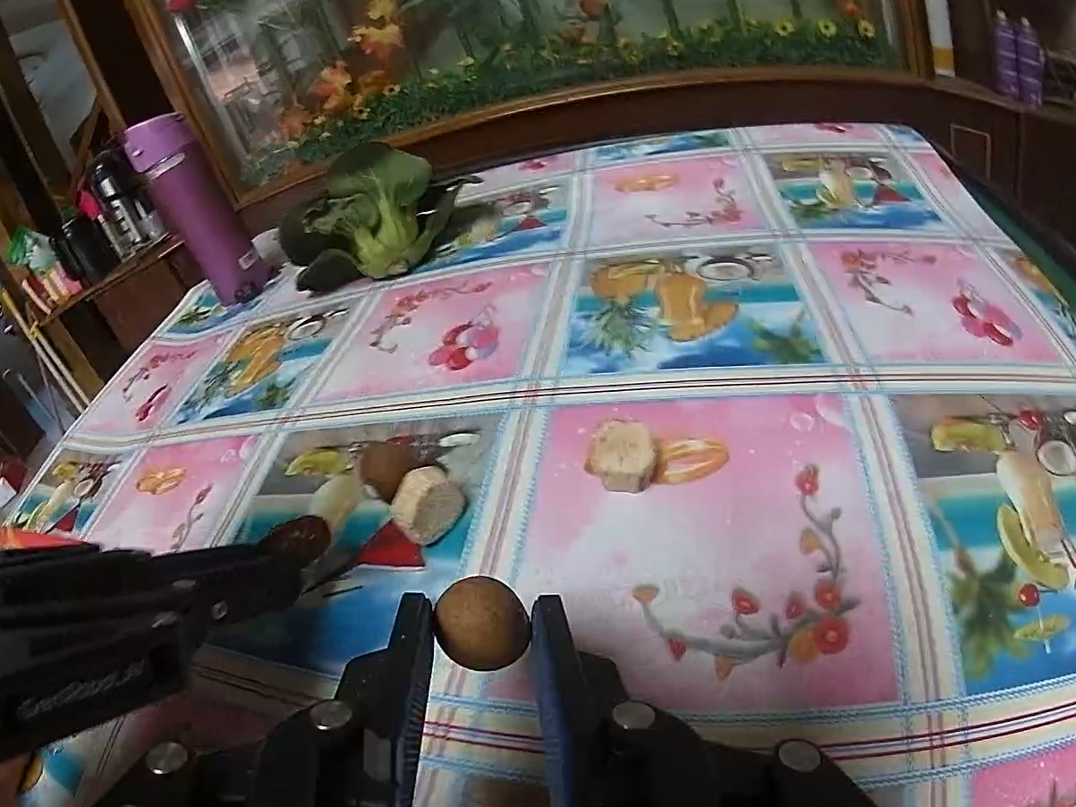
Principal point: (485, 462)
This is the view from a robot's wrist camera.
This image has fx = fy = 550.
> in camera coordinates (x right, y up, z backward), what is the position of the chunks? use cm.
[-1.8, -1.2, -19.4]
